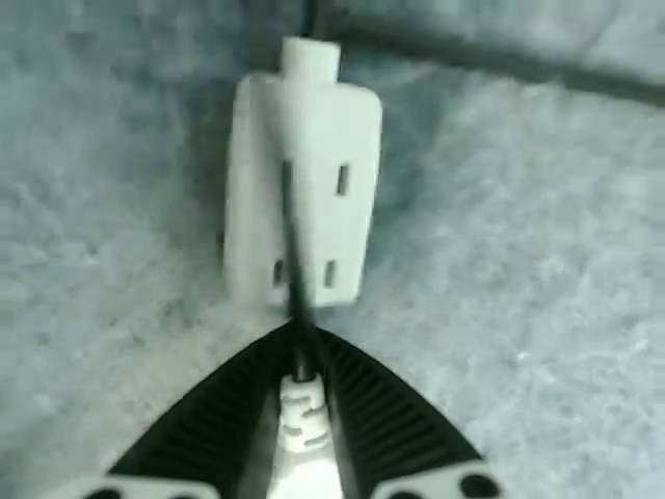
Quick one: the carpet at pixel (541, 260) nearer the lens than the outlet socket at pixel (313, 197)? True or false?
False
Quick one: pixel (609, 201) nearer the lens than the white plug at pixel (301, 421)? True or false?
False
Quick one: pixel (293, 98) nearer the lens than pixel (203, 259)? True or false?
True
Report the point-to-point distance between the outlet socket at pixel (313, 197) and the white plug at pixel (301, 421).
2.1 inches
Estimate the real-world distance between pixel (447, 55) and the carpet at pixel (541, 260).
2.5 inches
